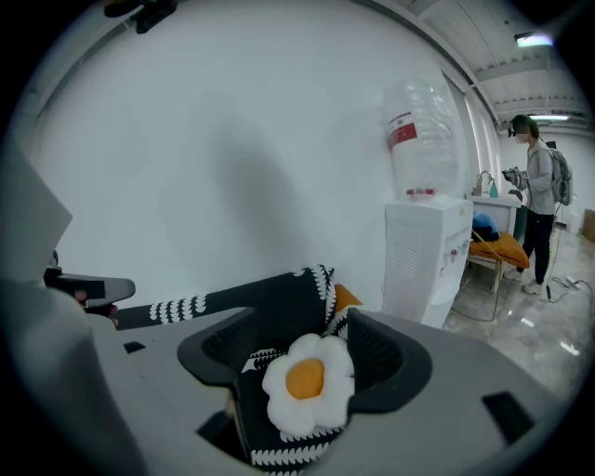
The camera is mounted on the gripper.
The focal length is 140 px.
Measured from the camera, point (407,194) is 19 in away.
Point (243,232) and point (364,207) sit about 20 in from each other.
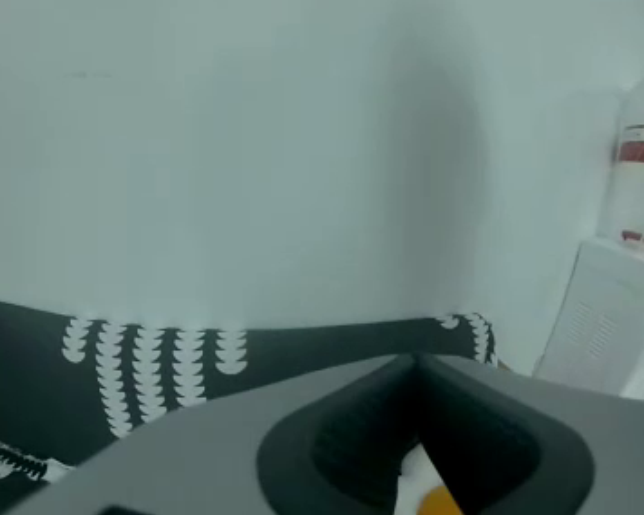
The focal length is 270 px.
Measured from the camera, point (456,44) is 14 in away.
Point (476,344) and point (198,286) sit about 21 in from each other.
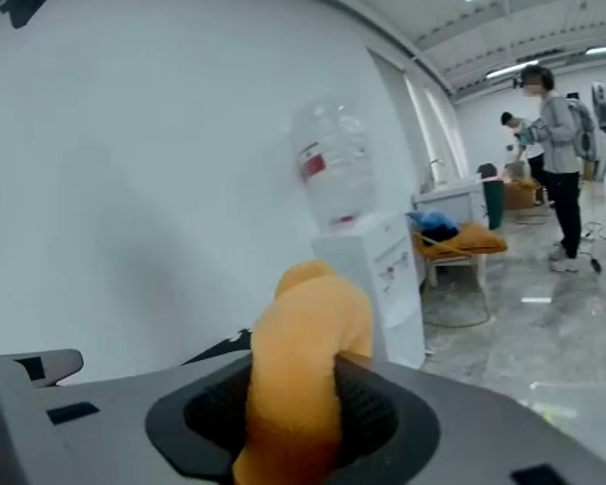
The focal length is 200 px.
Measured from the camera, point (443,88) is 145 in away.
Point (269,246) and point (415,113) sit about 123 in from each other.
